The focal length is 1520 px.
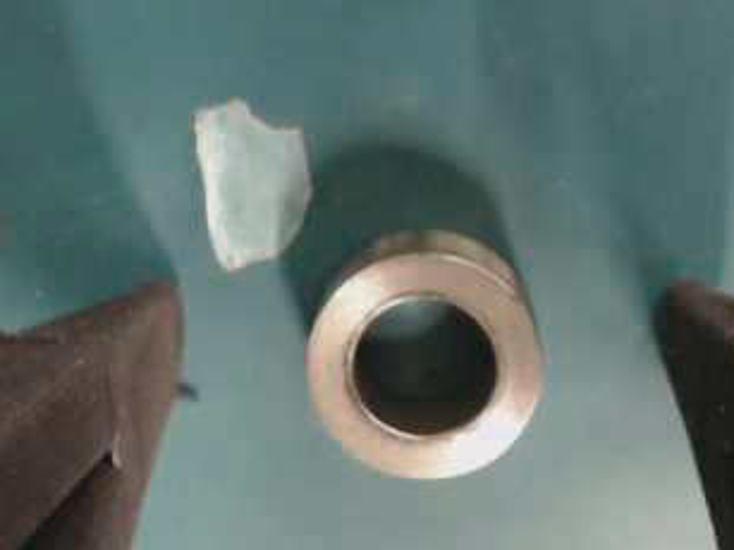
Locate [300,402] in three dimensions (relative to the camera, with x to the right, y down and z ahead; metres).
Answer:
(-0.008, 0.015, 0.176)

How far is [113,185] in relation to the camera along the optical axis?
17.0 cm

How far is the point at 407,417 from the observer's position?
0.545 ft

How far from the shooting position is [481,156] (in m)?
0.168

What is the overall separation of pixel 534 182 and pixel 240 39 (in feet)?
0.118

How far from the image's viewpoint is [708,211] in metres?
0.168

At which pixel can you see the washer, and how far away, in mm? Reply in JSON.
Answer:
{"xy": [421, 357], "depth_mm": 170}

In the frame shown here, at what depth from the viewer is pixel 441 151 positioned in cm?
16.8

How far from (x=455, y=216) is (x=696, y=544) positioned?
0.160ft

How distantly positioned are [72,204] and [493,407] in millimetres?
52

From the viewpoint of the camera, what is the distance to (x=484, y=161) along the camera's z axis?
0.551 feet

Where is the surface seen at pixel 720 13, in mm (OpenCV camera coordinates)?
(38, -28, 163)

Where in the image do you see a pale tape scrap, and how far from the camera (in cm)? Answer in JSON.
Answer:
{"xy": [249, 178], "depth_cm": 16.9}

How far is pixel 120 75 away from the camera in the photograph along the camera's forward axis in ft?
0.548

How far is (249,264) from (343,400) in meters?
0.021

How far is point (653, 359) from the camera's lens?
0.566 feet
